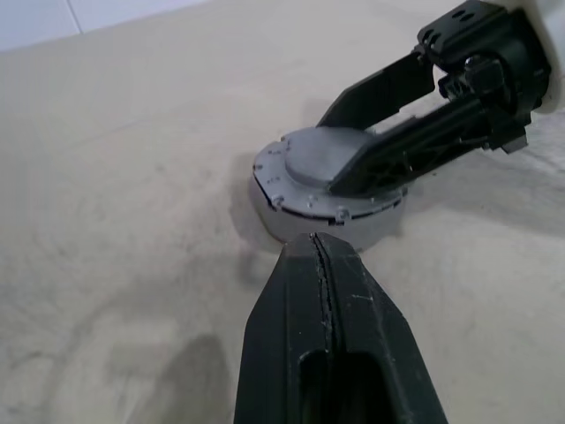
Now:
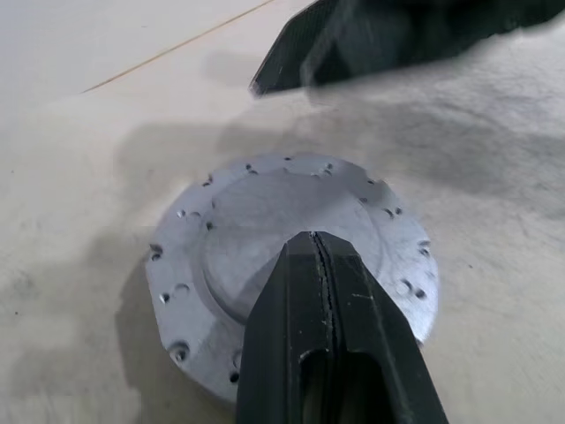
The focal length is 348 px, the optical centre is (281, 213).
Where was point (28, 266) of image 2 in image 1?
[209, 168]
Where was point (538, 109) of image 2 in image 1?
out of view
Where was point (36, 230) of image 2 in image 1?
[214, 153]
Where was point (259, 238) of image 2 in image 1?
[345, 155]
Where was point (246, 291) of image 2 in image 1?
[333, 175]
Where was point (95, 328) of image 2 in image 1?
[242, 200]
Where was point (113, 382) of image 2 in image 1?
[249, 223]
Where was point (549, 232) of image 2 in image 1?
out of view
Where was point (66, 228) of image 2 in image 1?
[231, 153]
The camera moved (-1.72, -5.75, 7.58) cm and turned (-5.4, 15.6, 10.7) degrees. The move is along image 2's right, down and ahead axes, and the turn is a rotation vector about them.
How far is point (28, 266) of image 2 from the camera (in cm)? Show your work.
In image 1: (209, 168)
Lens distortion: small
With the camera's turn undone = (209, 168) rotated by (5.4, -15.6, -10.7) degrees = (88, 153)
Disparity in y = 153 − 266 = -113 px
Pixels from centre = 153 − 213 = -60 px
Depth = (focal length × move down − pixels from centre × move ahead) ÷ disparity = (348 × (-5.75) − (-60) × 7.58) ÷ (-113) = (-2001 − (-454.8)) ÷ (-113) = -1546.2 ÷ (-113) = 13.7 cm
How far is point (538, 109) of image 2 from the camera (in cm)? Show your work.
In image 1: out of view, so can't triangulate
Depth ≈ 20.2 cm
